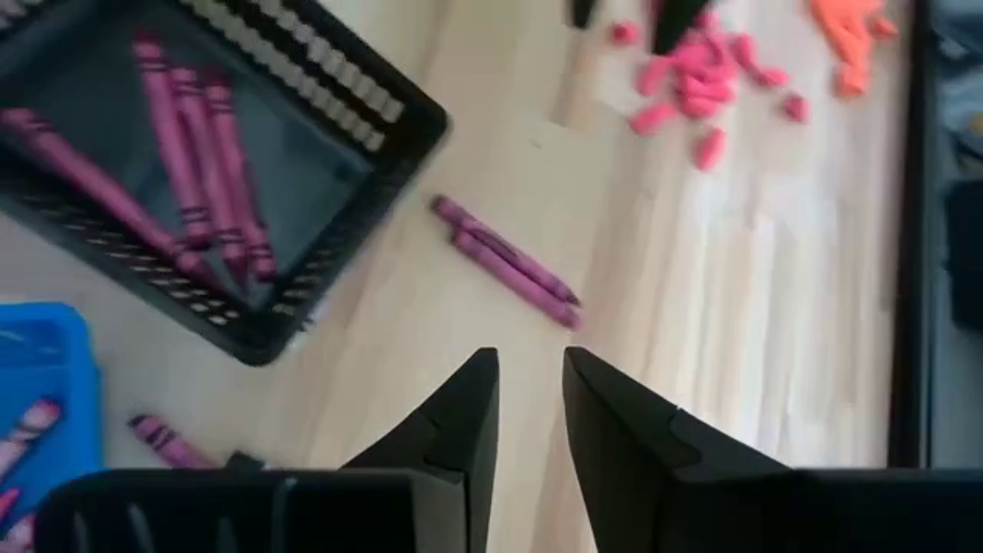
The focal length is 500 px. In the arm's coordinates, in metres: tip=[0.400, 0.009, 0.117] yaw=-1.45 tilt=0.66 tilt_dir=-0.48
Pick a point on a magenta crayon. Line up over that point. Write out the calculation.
Magenta crayon: at (217, 86)
Going straight down, the gripper lands at: (403, 365)
Gap right in the image ~ -0.083 m
Gap up in the image ~ 0.113 m
Image right, in the arm's axes = (cos(yaw), sin(yaw)) = (cos(-1.45), sin(-1.45)) = (0.121, -0.993)
Image up, in the arm's axes = (-sin(yaw), cos(yaw)) = (0.993, 0.121)
Move = gap right * image right + gap up * image up = -0.083 * (0.121, -0.993) + 0.113 * (0.993, 0.121) = (0.102, 0.096) m
Target = tip + move = (0.400, 0.009) + (0.102, 0.096) = (0.502, 0.105) m
Distance to move = sqrt(0.102**2 + 0.096**2) = 0.140 m
Lined up before moving (within 0.02 m)? 0.140 >= 0.02, so no
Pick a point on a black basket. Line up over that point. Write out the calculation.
Black basket: at (343, 123)
Going straight down, the gripper lands at: (403, 365)
Gap right in the image ~ -0.033 m
Gap up in the image ~ 0.103 m
Image right, in the arm's axes = (cos(yaw), sin(yaw)) = (cos(-1.45), sin(-1.45)) = (0.121, -0.993)
Image up, in the arm's axes = (-sin(yaw), cos(yaw)) = (0.993, 0.121)
Move = gap right * image right + gap up * image up = -0.033 * (0.121, -0.993) + 0.103 * (0.993, 0.121) = (0.098, 0.045) m
Target = tip + move = (0.400, 0.009) + (0.098, 0.045) = (0.498, 0.054) m
Distance to move = sqrt(0.098**2 + 0.045**2) = 0.108 m
Lined up before moving (within 0.02 m)? 0.108 >= 0.02, so no
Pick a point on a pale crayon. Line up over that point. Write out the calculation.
Pale crayon: at (72, 166)
Going straight down, the gripper lands at: (403, 365)
Gap right in the image ~ -0.124 m
Gap up in the image ~ 0.071 m
Image right, in the arm's axes = (cos(yaw), sin(yaw)) = (cos(-1.45), sin(-1.45)) = (0.121, -0.993)
Image up, in the arm's axes = (-sin(yaw), cos(yaw)) = (0.993, 0.121)
Move = gap right * image right + gap up * image up = -0.124 * (0.121, -0.993) + 0.071 * (0.993, 0.121) = (0.055, 0.132) m
Target = tip + move = (0.400, 0.009) + (0.055, 0.132) = (0.455, 0.141) m
Distance to move = sqrt(0.055**2 + 0.132**2) = 0.143 m
Lined up before moving (within 0.02 m)? 0.143 >= 0.02, so no
